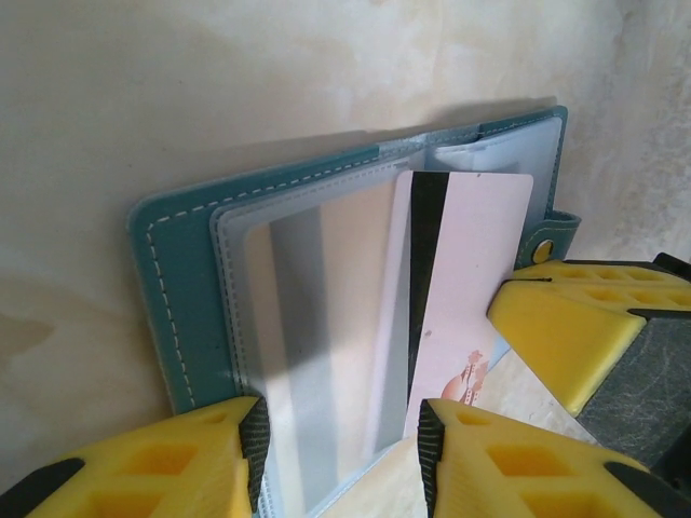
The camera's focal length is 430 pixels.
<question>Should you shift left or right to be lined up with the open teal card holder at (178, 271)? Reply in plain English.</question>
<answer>Aligning the TCP with the open teal card holder at (178, 271) requires a shift to the left.</answer>
